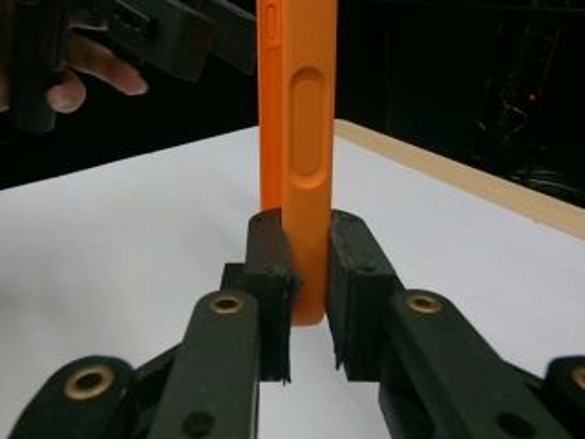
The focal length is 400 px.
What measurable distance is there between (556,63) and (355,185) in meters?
1.68

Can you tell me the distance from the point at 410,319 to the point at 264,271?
0.092 ft

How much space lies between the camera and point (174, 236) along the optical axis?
0.37 meters

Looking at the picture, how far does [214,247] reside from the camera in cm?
35.8

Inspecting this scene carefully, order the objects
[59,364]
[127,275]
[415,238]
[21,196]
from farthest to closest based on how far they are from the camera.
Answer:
1. [21,196]
2. [415,238]
3. [127,275]
4. [59,364]

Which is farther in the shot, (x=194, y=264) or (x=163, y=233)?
(x=163, y=233)

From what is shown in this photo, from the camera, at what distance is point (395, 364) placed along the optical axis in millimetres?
76

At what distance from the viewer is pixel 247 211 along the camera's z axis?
413 millimetres

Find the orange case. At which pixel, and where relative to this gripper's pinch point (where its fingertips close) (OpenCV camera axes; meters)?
(298,138), offset (-0.001, -0.027, -0.023)

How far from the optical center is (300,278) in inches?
3.73

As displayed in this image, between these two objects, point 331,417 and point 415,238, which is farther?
point 415,238

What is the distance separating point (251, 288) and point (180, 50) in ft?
0.32

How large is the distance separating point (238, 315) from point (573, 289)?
0.32 m

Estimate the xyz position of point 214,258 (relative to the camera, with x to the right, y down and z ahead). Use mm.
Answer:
(-69, 35, 346)

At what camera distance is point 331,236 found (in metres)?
0.10

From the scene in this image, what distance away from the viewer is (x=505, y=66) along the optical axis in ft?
5.59

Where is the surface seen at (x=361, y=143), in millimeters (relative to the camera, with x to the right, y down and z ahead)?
(104, -115, 611)

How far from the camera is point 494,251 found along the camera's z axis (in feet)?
1.14
